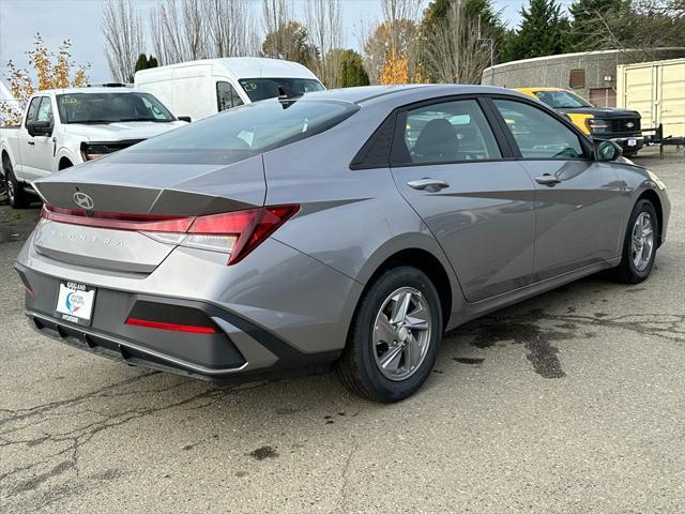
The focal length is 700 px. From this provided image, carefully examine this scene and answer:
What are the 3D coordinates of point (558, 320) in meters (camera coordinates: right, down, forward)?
(1.45, 0.43, 4.69)

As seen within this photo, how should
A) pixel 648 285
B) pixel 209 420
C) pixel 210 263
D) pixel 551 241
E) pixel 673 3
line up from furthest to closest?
1. pixel 673 3
2. pixel 648 285
3. pixel 551 241
4. pixel 209 420
5. pixel 210 263

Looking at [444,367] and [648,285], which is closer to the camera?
[444,367]

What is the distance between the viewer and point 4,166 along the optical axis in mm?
12188

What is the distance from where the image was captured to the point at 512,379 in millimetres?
3719

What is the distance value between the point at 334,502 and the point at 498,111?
8.54ft

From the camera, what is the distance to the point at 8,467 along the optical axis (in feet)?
9.76

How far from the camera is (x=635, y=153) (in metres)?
17.6

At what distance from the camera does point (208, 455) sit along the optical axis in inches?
119

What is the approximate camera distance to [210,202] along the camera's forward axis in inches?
110

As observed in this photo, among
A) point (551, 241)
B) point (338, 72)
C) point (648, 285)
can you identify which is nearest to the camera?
point (551, 241)

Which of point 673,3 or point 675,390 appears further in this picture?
point 673,3

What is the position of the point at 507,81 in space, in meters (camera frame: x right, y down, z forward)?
(7.88, -8.33, 33.34)

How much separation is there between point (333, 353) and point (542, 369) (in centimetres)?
136

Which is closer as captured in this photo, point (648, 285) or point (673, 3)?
point (648, 285)

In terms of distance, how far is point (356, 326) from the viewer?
318cm

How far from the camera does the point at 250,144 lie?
3.39 metres

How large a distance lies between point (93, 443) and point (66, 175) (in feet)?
4.16

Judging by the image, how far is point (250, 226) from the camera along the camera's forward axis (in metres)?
2.80

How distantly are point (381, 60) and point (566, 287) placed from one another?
1032 inches

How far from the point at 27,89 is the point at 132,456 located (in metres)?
18.5

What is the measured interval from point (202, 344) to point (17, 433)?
3.97ft

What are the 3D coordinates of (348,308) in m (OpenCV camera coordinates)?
(0.03, 0.23, 3.09)
